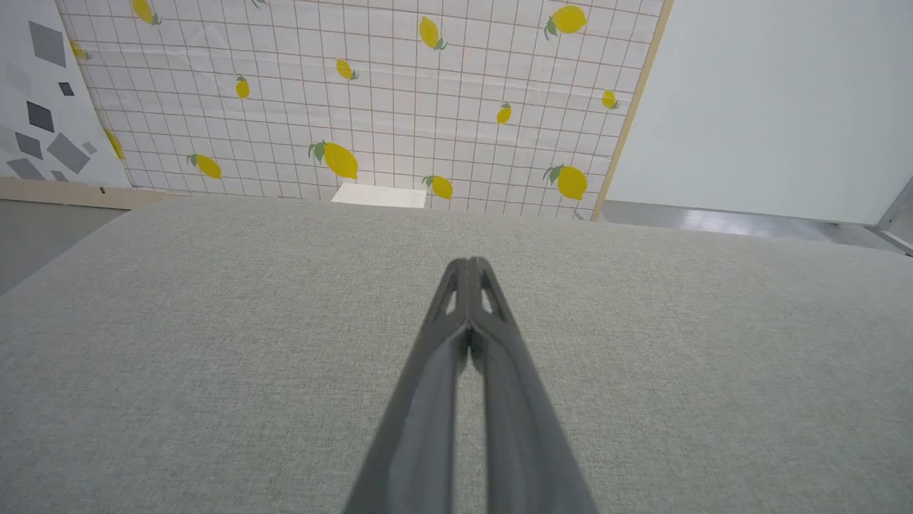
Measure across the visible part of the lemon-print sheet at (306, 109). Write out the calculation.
Actual size ≈ 122.3 cm
Endpoints: (98, 109), (628, 109)
Apparent size = 628 - 98 = 530 px
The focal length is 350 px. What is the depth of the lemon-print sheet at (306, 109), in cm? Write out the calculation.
Depth = focal length × actual size / apparent size = 350 × 122.3 / 530 = 80.8 cm
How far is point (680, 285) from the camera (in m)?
0.306
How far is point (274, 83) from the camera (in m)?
0.761
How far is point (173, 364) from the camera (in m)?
0.204
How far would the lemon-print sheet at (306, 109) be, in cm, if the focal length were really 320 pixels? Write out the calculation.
Depth = focal length × actual size / apparent size = 320 × 122.3 / 530 = 73.8 cm
